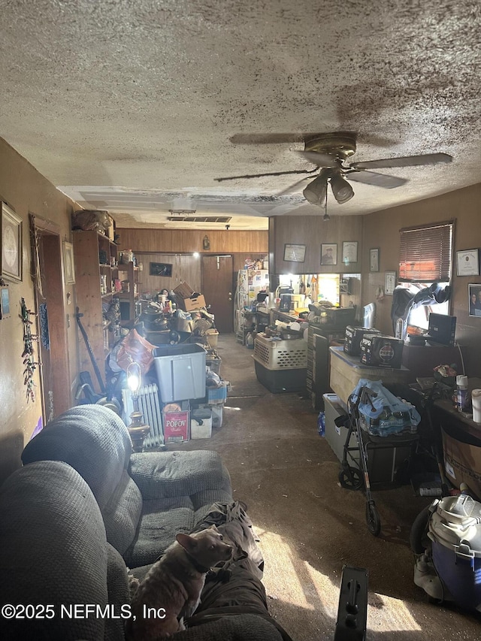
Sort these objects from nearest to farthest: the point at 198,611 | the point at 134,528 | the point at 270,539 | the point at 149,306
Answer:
the point at 198,611 < the point at 134,528 < the point at 270,539 < the point at 149,306

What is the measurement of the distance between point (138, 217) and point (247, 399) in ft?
10.6

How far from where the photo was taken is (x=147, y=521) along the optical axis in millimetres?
2172

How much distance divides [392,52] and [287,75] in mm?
344

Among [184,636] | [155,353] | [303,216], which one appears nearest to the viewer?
[184,636]

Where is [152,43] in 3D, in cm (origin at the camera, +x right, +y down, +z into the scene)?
(-26, -81, 114)

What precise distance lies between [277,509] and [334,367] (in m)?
1.53

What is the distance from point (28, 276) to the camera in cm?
251

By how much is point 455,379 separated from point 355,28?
281 centimetres

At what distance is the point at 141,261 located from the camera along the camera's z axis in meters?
9.06

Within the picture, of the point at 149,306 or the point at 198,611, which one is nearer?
the point at 198,611

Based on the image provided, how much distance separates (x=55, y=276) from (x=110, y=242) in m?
2.25

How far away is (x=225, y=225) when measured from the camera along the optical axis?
25.7 ft

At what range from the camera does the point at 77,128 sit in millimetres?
1894

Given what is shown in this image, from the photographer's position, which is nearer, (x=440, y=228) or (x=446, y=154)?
(x=446, y=154)

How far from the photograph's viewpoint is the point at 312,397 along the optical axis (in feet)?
16.3

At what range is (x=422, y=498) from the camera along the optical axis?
3004 millimetres

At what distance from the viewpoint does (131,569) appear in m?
1.82

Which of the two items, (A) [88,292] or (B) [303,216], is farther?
(B) [303,216]

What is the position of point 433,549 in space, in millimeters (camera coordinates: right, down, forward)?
(1064, 1266, 2154)

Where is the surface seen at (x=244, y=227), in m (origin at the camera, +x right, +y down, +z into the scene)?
(0.09, -2.00, 8.39)

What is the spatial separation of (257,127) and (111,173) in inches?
56.9

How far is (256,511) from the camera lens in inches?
114
